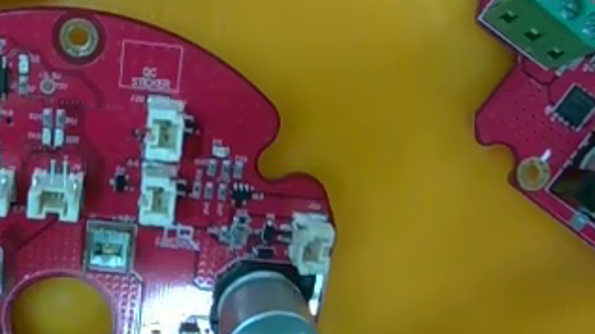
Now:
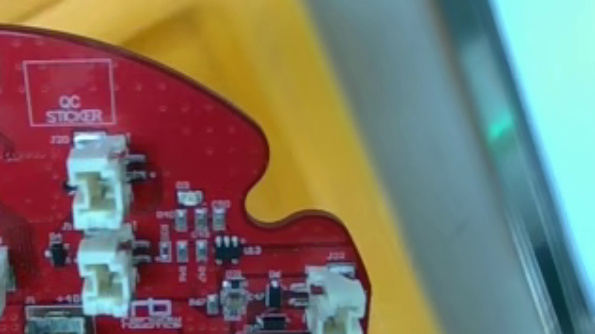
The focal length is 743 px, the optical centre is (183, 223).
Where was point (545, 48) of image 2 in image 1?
out of view
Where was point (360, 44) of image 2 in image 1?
out of view
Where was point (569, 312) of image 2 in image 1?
out of view
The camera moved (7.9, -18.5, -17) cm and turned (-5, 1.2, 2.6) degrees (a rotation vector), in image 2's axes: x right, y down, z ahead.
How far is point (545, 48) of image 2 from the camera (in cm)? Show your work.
In image 1: out of view, so can't triangulate
Depth: about 24.9 cm
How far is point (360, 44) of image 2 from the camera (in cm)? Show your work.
In image 1: out of view, so can't triangulate
Depth: about 24.7 cm
